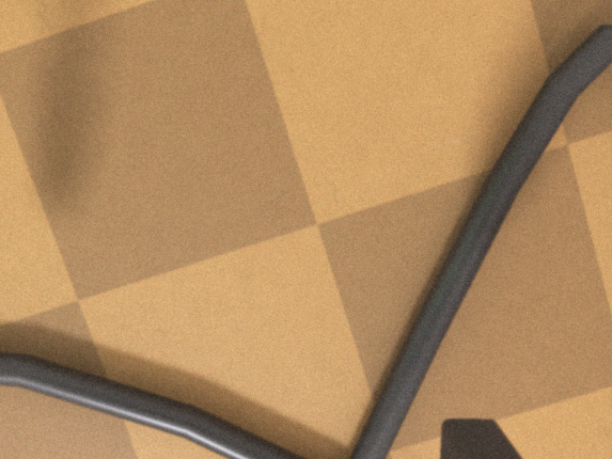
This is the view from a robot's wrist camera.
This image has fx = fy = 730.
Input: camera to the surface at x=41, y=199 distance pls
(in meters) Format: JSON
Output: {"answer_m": 0.15}
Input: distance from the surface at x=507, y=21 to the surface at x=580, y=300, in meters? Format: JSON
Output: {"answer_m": 0.06}
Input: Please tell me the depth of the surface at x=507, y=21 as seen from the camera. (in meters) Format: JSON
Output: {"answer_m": 0.14}
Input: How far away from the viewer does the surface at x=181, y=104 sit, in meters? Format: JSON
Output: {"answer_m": 0.14}
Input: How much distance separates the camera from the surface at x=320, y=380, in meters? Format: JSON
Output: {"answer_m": 0.16}
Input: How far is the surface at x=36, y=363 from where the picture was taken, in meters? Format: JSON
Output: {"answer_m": 0.15}
